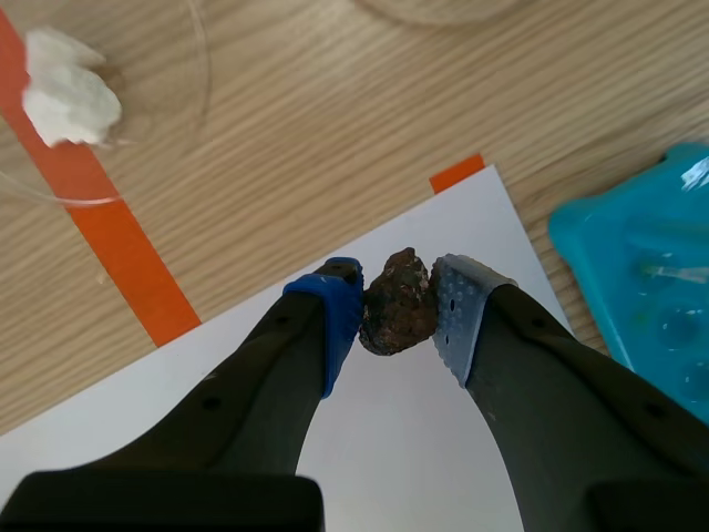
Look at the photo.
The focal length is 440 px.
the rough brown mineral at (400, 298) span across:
2.3 cm.
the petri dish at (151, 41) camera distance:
14.3 cm.
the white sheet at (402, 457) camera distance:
17.0 cm.
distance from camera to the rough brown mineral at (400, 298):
13.6 cm.
